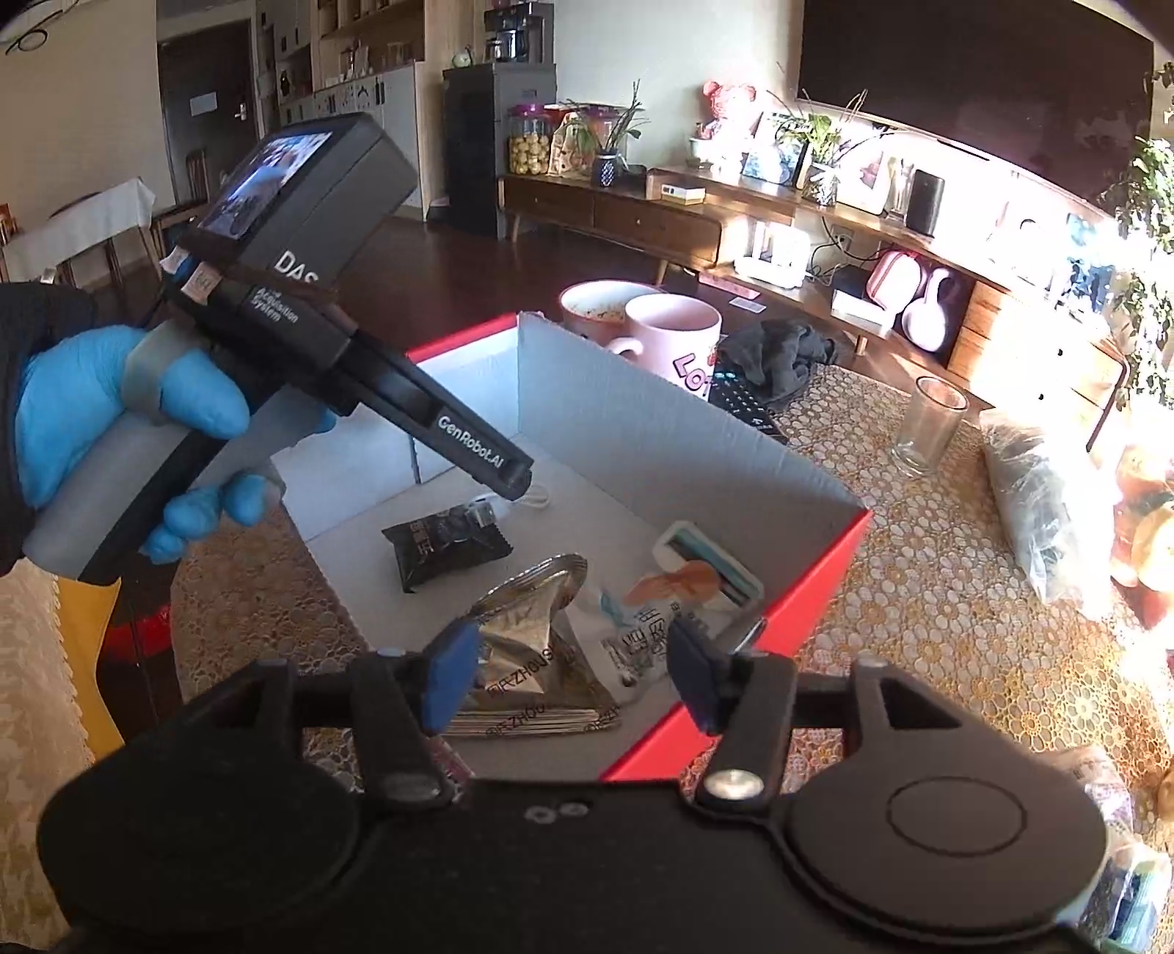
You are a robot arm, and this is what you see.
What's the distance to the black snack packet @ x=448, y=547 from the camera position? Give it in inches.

Looks like 13 in.

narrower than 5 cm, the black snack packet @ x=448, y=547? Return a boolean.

true

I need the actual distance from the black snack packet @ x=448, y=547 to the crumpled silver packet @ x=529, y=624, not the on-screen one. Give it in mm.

About 90 mm.

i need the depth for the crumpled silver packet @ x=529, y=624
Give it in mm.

The depth is 260 mm.

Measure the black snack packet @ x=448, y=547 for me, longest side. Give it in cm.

Looks like 7 cm.

